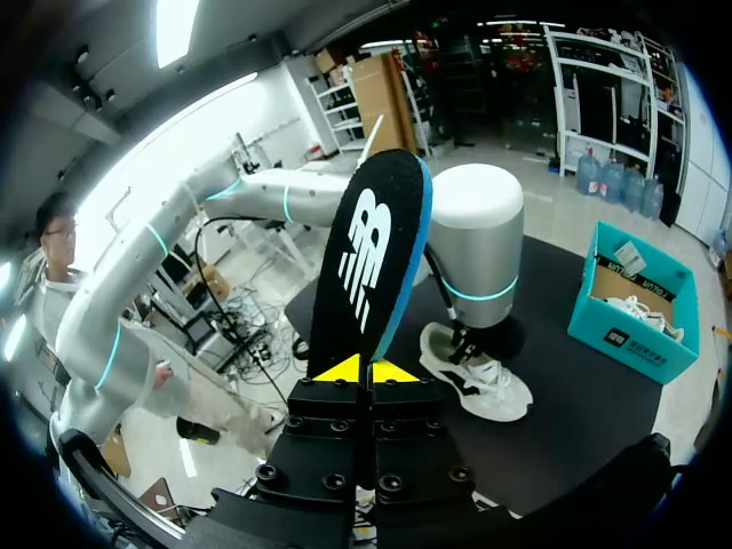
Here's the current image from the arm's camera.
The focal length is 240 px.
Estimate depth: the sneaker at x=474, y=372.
The depth is 0.41 m.
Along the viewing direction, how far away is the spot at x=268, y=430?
About 1.21 m.
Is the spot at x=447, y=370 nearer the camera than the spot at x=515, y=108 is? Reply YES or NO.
YES
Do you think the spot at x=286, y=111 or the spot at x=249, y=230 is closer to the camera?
Pretty sure it's the spot at x=249, y=230.
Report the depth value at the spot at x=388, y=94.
2.70 m, roughly.
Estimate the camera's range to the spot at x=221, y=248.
Estimated at 3.38 m.
